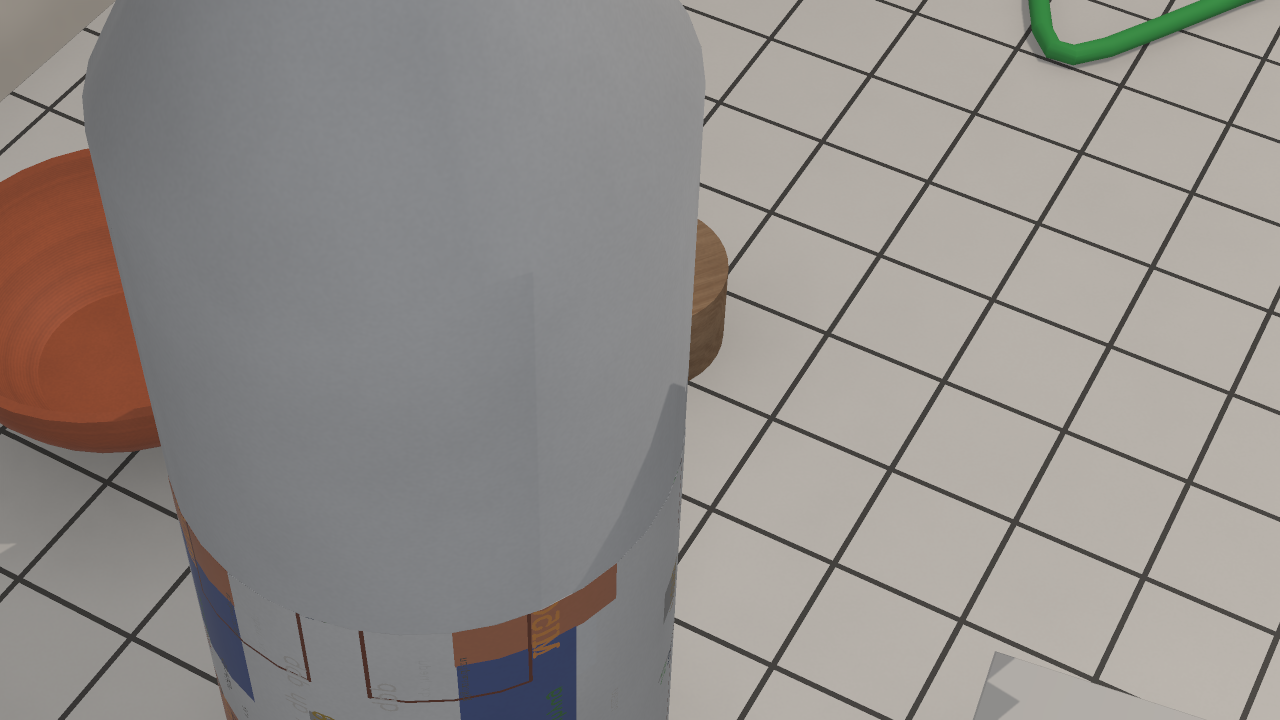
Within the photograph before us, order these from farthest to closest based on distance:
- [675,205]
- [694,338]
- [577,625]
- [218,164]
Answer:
1. [694,338]
2. [577,625]
3. [675,205]
4. [218,164]

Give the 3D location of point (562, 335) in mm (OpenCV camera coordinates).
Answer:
(-11, -3, 285)

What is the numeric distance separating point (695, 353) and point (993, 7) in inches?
7.42

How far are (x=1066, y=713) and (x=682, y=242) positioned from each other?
184mm

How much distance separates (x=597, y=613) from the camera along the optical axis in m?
0.34

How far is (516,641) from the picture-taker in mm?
333

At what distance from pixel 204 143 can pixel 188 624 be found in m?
0.27

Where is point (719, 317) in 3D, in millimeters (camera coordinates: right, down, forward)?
(21, -11, 560)

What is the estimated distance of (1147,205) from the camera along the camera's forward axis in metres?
0.61

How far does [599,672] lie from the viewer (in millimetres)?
356

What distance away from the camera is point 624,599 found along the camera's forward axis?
1.138 ft

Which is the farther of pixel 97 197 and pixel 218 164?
pixel 97 197

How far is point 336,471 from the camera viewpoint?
0.30m

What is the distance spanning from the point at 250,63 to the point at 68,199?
328 mm

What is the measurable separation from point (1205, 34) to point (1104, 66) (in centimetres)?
3.9

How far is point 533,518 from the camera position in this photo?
0.31 metres

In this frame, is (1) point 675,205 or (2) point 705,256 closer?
(1) point 675,205

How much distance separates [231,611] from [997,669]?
17.7 cm

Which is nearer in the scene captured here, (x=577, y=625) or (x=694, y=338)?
(x=577, y=625)

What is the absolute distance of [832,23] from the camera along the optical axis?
66.7 cm

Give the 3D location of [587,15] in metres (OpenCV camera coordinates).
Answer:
(-0.007, -0.045, 0.269)

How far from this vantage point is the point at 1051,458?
0.55m

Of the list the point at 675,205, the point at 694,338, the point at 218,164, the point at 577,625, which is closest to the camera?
the point at 218,164
